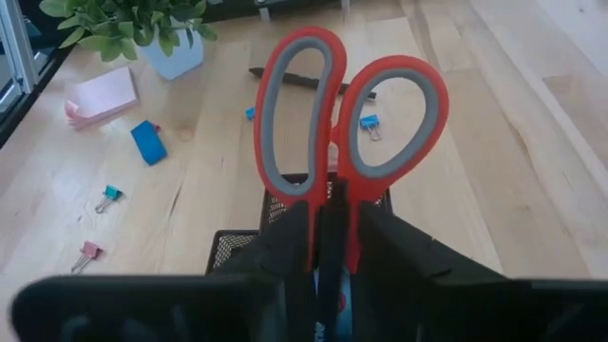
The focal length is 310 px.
Viewing this image upside down (turned, not mirrored), which side of the potted plant @ <112, 24> is the scissors @ <368, 180> on, right or left?
[A] left
[B] right

[A]

If the arm must stay on the far side of the scissors @ <368, 180> from the blue eraser @ <153, 151>, which side of the scissors @ <368, 180> should it be on, right or left?
[A] left
[B] right

[B]

Viewing the camera frame through a mirror by mistake, on which side of the gripper would the potted plant @ <112, 24> seem to be, right or left?
[A] left
[B] right

[B]

